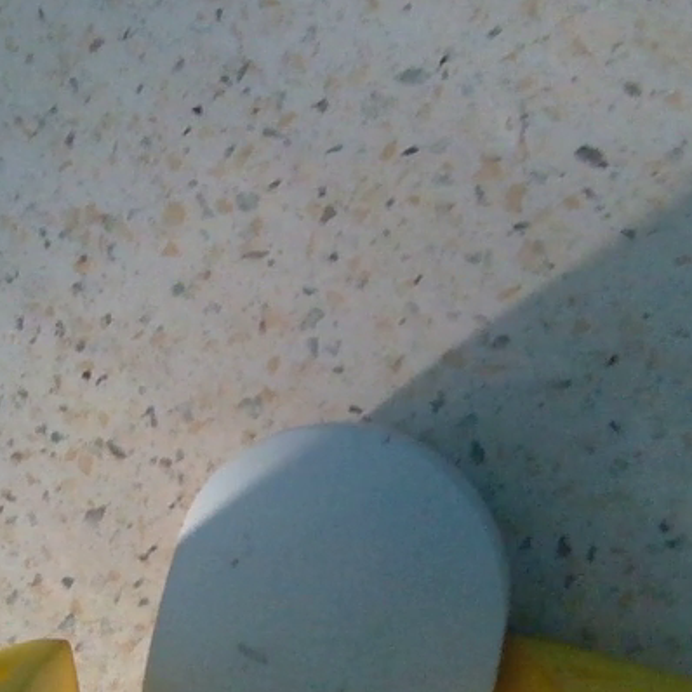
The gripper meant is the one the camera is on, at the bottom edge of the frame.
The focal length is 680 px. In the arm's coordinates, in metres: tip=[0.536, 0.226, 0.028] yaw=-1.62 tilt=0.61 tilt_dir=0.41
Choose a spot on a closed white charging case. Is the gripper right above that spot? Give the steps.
Closed white charging case: at (324, 640)
Where the gripper would land: (283, 673)
Offset right in the picture ≈ 0.010 m
Offset up in the picture ≈ 0.009 m
Picture right, in the arm's axes = (cos(yaw), sin(yaw)) = (cos(-1.62), sin(-1.62)) = (-0.049, -0.999)
Picture up, in the arm's axes = (-sin(yaw), cos(yaw)) = (0.999, -0.049)
Move = offset right × picture right + offset up × picture up = 0.010 × (-0.049, -0.999) + 0.009 × (0.999, -0.049) = (0.009, -0.010) m
Goal = tip + move = (0.536, 0.226) + (0.009, -0.010) = (0.545, 0.216) m
Distance to move = √(0.009² + (-0.010)²) = 0.013 m
Lined up (within 0.02 m)? 0.013 < 0.02, so yes
